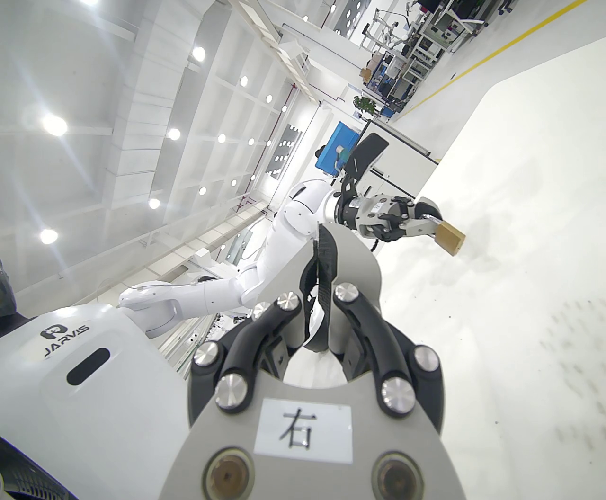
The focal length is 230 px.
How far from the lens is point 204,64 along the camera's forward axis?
354.5 centimetres

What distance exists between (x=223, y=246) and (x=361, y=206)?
21.991ft

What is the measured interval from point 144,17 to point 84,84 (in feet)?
3.527

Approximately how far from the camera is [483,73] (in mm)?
2505

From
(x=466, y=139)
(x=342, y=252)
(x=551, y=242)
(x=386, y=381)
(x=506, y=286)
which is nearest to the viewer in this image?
(x=386, y=381)

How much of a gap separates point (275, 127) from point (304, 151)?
1094mm

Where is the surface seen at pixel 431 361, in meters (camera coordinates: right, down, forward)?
(0.039, 0.038, 0.070)

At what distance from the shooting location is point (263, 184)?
6.840 meters

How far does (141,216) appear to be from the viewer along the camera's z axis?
4176 millimetres

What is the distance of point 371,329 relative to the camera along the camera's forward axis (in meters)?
0.074

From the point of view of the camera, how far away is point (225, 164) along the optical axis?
5661mm

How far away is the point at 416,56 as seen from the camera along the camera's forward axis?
481.8cm

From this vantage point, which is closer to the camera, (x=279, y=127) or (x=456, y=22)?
(x=456, y=22)

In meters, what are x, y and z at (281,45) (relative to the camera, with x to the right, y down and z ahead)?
(-0.552, -4.016, 4.449)

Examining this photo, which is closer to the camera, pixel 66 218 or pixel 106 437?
pixel 106 437

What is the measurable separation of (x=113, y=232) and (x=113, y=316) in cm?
459.7

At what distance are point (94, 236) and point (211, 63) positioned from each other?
11.541ft

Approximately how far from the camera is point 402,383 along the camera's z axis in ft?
0.200

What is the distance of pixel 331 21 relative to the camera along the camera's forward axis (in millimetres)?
5254

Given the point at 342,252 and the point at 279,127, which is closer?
the point at 342,252

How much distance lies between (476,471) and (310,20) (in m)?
7.261

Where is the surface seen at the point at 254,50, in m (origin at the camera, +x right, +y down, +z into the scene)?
(-1.102, -3.853, 4.375)

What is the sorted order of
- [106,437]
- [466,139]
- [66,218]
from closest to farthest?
[106,437] → [466,139] → [66,218]
